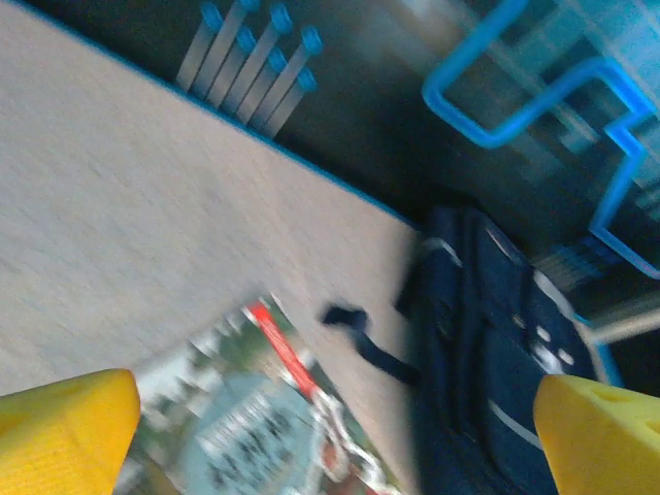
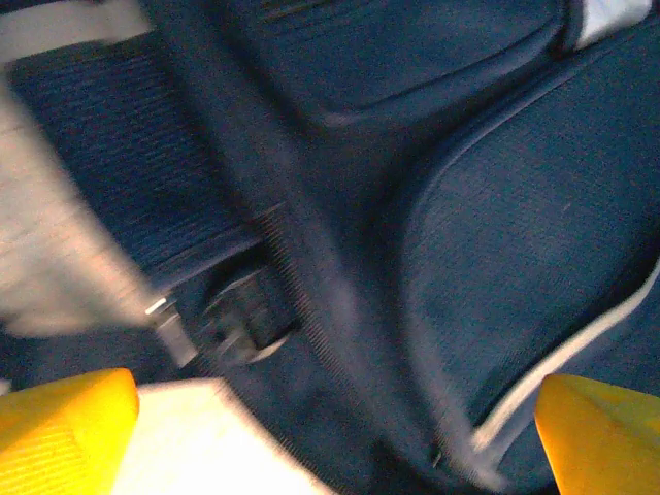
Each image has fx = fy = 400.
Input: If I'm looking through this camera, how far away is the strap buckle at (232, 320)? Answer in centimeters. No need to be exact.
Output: 14 centimetres.
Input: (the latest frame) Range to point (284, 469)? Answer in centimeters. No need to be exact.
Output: 19 centimetres.
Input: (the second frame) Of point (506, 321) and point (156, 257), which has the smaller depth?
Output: Point (156, 257).
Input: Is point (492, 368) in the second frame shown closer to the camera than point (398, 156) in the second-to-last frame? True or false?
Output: True.
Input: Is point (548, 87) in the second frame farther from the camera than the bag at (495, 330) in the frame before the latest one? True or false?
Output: False.
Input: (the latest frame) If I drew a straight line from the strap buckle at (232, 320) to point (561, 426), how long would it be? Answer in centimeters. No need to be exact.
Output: 10 centimetres.
